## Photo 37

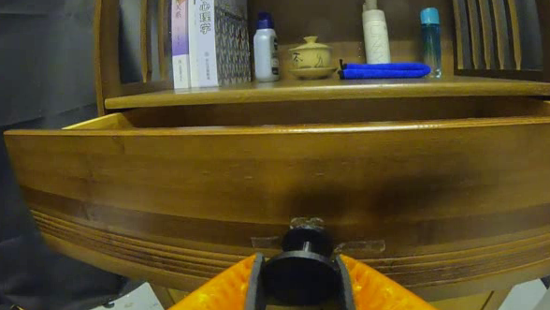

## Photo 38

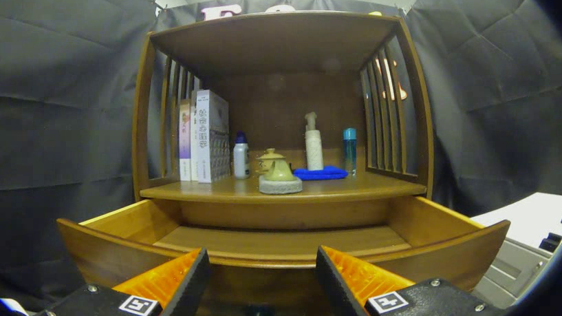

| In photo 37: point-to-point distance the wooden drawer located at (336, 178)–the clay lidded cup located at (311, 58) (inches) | 14.8 |
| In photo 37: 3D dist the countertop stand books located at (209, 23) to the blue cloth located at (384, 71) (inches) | 10.8 |
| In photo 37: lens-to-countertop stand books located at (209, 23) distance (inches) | 16.1 |
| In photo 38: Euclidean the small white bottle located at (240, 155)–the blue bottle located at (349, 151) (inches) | 11.4 |
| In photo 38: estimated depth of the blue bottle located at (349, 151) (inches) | 23.3 |
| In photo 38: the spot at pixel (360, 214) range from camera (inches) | 18.0 |
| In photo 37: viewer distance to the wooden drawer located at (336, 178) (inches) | 6.0 |
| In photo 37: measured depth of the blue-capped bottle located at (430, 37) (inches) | 17.5 |
